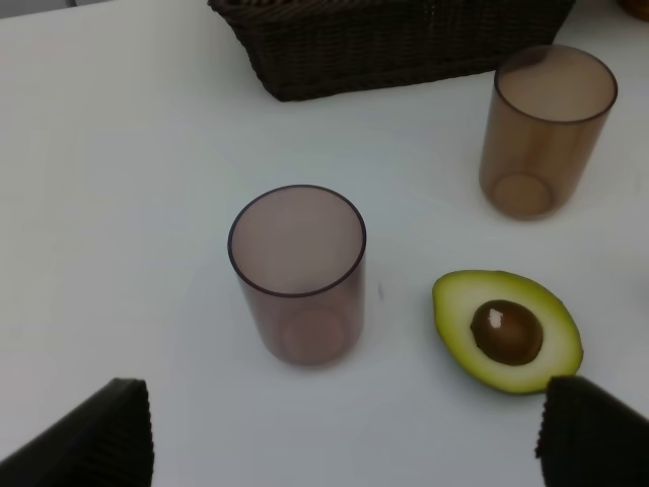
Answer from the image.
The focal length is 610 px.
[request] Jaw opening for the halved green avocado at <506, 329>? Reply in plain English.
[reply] About 7.6 centimeters, judging by the image.
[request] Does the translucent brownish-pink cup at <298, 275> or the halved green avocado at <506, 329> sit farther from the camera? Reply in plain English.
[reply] The translucent brownish-pink cup, by depth.
